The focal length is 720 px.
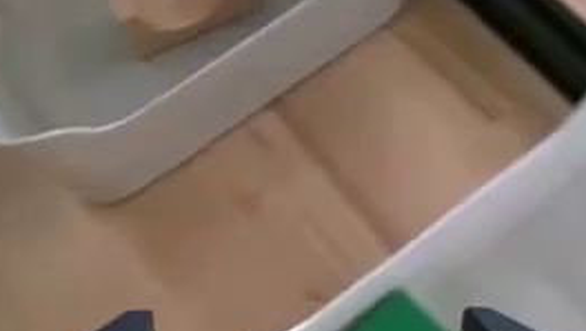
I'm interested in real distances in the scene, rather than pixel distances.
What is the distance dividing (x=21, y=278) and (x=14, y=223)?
0.026 metres

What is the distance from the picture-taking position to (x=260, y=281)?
11.24 inches

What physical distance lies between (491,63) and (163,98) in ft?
0.466

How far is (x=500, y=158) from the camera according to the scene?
29.5 centimetres

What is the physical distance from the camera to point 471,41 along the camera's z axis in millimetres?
318

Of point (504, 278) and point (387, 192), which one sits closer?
point (504, 278)

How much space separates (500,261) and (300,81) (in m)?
0.114

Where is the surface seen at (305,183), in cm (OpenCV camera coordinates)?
(0.5, 0.8, 30.0)

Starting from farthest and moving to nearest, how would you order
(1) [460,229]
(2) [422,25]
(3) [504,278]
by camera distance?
(2) [422,25] → (3) [504,278] → (1) [460,229]

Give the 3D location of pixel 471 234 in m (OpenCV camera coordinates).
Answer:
(0.064, 0.025, 0.265)

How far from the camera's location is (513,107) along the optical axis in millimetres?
303

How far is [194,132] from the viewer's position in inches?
11.51

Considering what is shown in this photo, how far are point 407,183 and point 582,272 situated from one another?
0.073 metres

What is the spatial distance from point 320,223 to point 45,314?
0.120 m

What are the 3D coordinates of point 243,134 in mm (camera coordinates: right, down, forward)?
(-22, -13, 313)

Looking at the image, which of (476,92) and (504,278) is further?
(476,92)

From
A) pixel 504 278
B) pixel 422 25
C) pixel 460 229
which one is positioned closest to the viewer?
pixel 460 229

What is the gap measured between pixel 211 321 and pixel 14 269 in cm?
9.1

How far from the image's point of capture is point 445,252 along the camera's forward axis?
256 millimetres

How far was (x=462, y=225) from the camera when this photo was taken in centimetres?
24.5

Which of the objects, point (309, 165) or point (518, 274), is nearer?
point (518, 274)

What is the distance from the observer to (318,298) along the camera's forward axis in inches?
11.02

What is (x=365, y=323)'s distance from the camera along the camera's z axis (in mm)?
242
